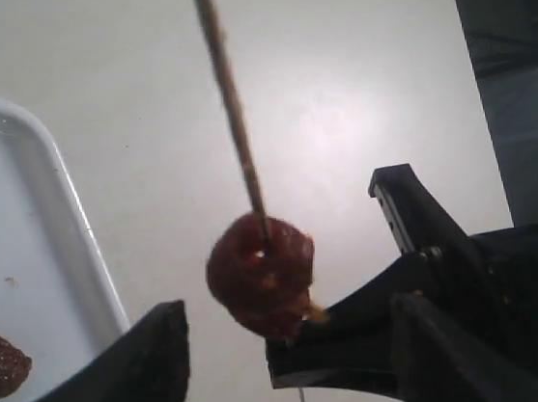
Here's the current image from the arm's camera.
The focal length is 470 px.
the tray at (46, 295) side relative to gripper (left/right): Left
